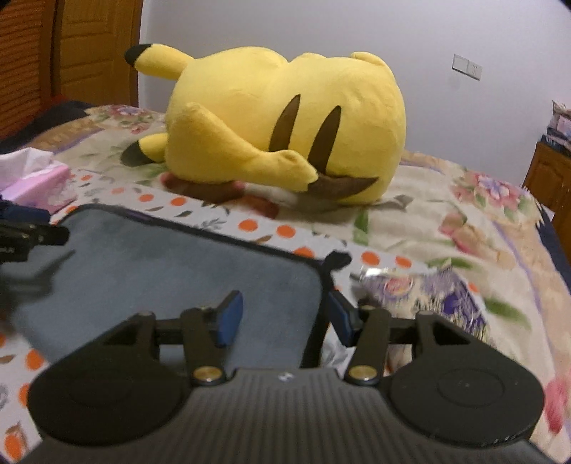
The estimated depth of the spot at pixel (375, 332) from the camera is 7.7 cm.
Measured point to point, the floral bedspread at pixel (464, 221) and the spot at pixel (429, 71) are 108.1 cm apart.
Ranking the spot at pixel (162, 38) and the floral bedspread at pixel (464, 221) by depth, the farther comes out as the spot at pixel (162, 38).
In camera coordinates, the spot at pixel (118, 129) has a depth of 57.0 cm.
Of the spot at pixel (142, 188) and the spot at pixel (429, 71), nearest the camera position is the spot at pixel (142, 188).
